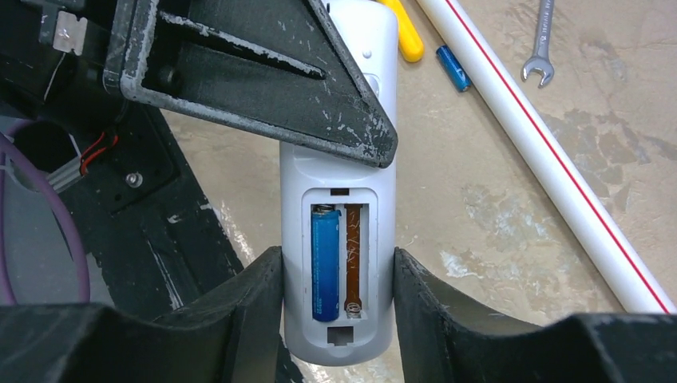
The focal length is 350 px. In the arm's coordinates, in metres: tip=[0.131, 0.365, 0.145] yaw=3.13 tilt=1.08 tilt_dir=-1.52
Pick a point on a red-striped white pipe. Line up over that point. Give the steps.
Red-striped white pipe: at (635, 287)
Going straight down, the gripper lands at: (340, 257)
Gap right in the image: about 0.181 m
Gap up in the image: about -0.014 m
Image right, in the arm's axes = (cos(yaw), sin(yaw)) = (cos(3.13), sin(3.13)) = (-1.000, 0.012)
Image up, in the arm's axes = (-sin(yaw), cos(yaw)) = (-0.012, -1.000)
Move = gap right * image right + gap up * image up = 0.181 * (-1.000, 0.012) + (-0.014) * (-0.012, -1.000) = (-0.181, 0.016) m
Target = tip + move = (0.131, 0.365) + (-0.181, 0.016) = (-0.050, 0.381) m
Length of the move = sqrt((-0.181)^2 + 0.016^2) = 0.182 m
Already lined up (within 0.02 m)? 0.182 >= 0.02, so no
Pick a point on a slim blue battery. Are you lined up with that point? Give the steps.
Slim blue battery: at (325, 217)
Going straight down, the gripper lands at: (340, 257)
Gap right in the image: about -0.001 m
Gap up in the image: about 0.011 m
Image right, in the arm's axes = (cos(yaw), sin(yaw)) = (cos(3.13), sin(3.13)) = (-1.000, 0.012)
Image up, in the arm's axes = (-sin(yaw), cos(yaw)) = (-0.012, -1.000)
Move = gap right * image right + gap up * image up = -0.001 * (-1.000, 0.012) + 0.011 * (-0.012, -1.000) = (0.001, -0.011) m
Target = tip + move = (0.131, 0.365) + (0.001, -0.011) = (0.132, 0.354) m
Length of the move = sqrt(0.001^2 + (-0.011)^2) = 0.011 m
Lined up (within 0.02 m)? 0.011 < 0.02, so yes
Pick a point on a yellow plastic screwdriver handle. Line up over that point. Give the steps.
Yellow plastic screwdriver handle: at (412, 48)
Going straight down, the gripper lands at: (340, 257)
Gap right in the image: about 0.047 m
Gap up in the image: about 0.180 m
Image right, in the arm's axes = (cos(yaw), sin(yaw)) = (cos(3.13), sin(3.13)) = (-1.000, 0.012)
Image up, in the arm's axes = (-sin(yaw), cos(yaw)) = (-0.012, -1.000)
Move = gap right * image right + gap up * image up = 0.047 * (-1.000, 0.012) + 0.180 * (-0.012, -1.000) = (-0.049, -0.179) m
Target = tip + move = (0.131, 0.365) + (-0.049, -0.179) = (0.082, 0.186) m
Length of the move = sqrt((-0.049)^2 + (-0.179)^2) = 0.186 m
Already lined up (within 0.02 m)? 0.186 >= 0.02, so no
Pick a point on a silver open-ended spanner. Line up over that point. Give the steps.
Silver open-ended spanner: at (539, 65)
Going straight down, the gripper lands at: (340, 257)
Gap right in the image: about 0.152 m
Gap up in the image: about 0.165 m
Image right, in the arm's axes = (cos(yaw), sin(yaw)) = (cos(3.13), sin(3.13)) = (-1.000, 0.012)
Image up, in the arm's axes = (-sin(yaw), cos(yaw)) = (-0.012, -1.000)
Move = gap right * image right + gap up * image up = 0.152 * (-1.000, 0.012) + 0.165 * (-0.012, -1.000) = (-0.154, -0.163) m
Target = tip + move = (0.131, 0.365) + (-0.154, -0.163) = (-0.023, 0.202) m
Length of the move = sqrt((-0.154)^2 + (-0.163)^2) = 0.224 m
Already lined up (within 0.02 m)? 0.224 >= 0.02, so no
